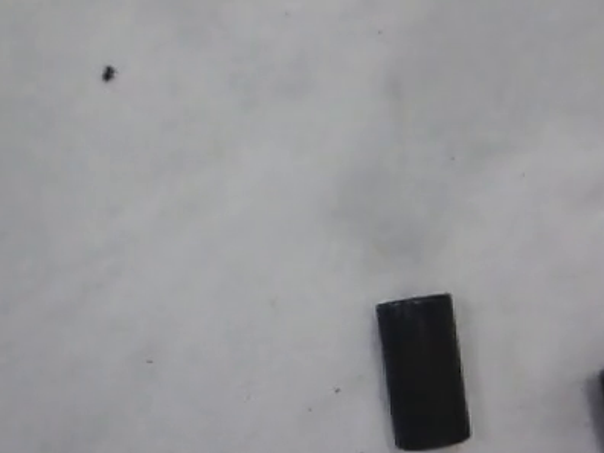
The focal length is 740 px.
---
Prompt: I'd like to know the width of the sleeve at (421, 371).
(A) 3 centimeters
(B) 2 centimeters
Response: (B) 2 centimeters

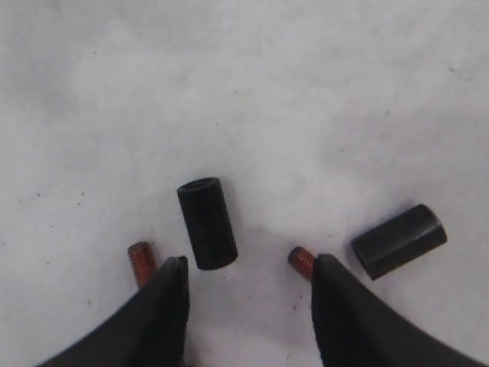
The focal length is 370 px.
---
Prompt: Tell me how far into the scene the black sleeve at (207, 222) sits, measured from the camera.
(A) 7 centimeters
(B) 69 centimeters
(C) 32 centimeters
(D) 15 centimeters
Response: (D) 15 centimeters

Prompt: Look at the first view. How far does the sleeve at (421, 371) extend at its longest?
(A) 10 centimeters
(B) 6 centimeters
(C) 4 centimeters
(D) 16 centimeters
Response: (C) 4 centimeters

